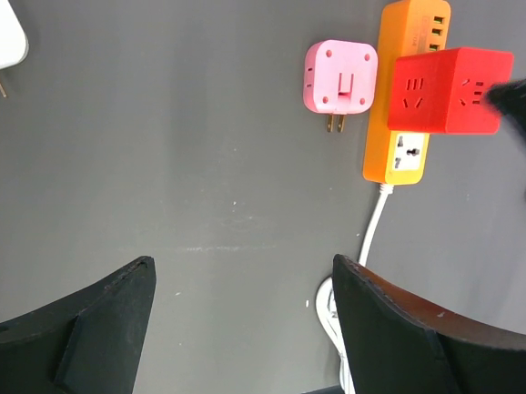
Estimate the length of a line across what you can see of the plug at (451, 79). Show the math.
Physical span ≈ 5.7 cm
Endpoints: (446, 132), (454, 49)
Span in pixels = sqrt((454 - 446)^2 + (132 - 49)^2) = 83 px
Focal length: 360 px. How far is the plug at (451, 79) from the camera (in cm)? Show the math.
Distance = focal length * physical span / span in pixels = 360 * 5.7 / 83 = 24.7 cm
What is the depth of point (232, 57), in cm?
27.1
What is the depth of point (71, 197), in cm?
25.3
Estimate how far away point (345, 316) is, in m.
0.129
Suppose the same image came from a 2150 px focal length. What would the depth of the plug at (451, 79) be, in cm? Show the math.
Distance = focal length * physical span / span in pixels = 2150 * 5.7 / 83 = 147.7 cm
